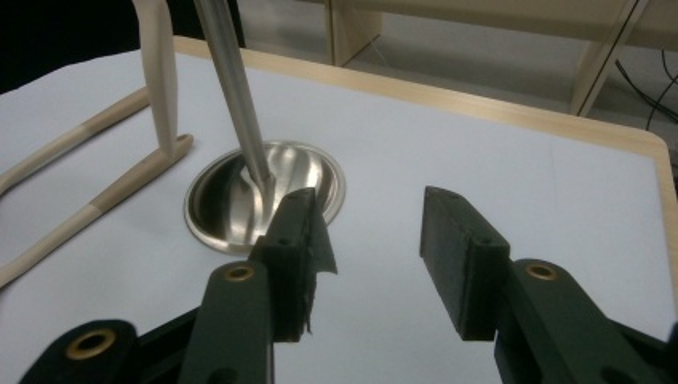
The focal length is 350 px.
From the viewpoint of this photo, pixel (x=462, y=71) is 183.2 centimeters away.
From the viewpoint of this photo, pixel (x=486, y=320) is 7.5 centimeters away.
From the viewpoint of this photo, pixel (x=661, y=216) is 27.7 centimeters away.
